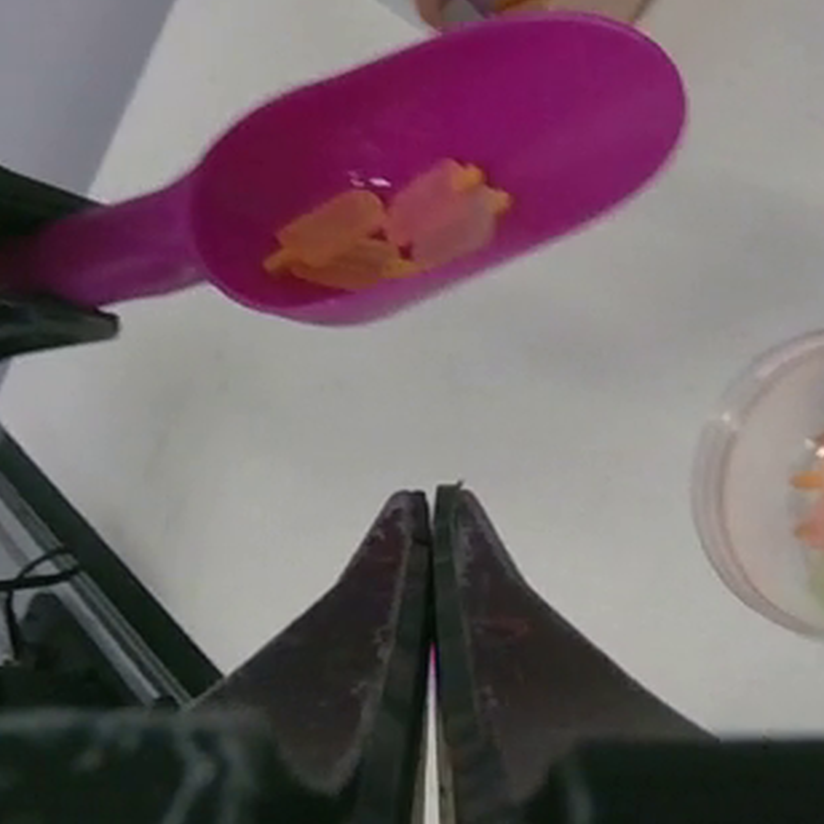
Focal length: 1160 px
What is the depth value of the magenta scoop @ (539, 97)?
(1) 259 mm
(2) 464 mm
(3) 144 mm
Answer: (1) 259 mm
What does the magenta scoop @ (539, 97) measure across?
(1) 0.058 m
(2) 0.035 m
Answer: (1) 0.058 m
